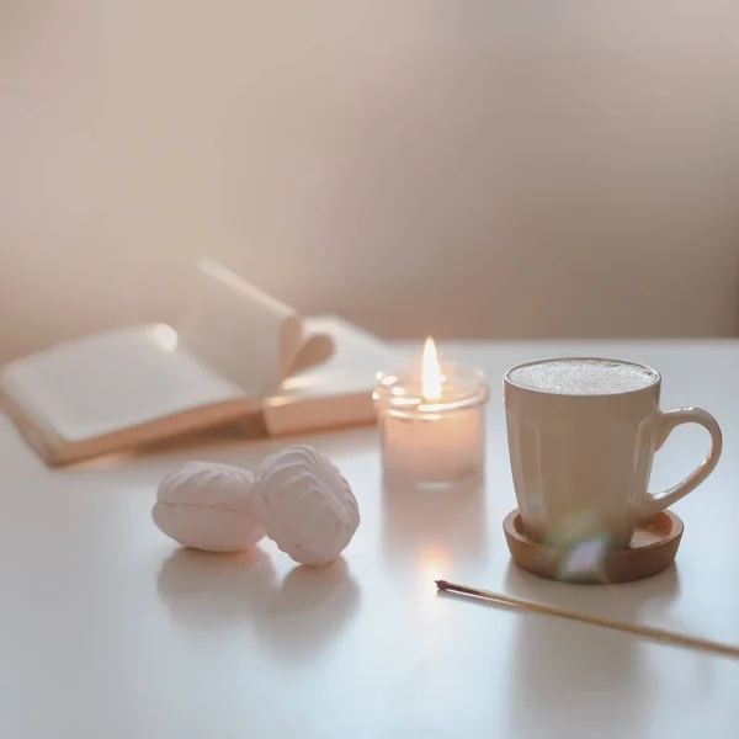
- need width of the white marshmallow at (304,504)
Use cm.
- about 5.1 centimetres
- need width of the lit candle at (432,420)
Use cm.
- about 6.7 centimetres
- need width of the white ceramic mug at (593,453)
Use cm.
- about 11.0 centimetres
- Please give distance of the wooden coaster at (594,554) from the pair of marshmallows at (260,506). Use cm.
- about 18.2 centimetres
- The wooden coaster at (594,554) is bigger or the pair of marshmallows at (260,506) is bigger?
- the pair of marshmallows
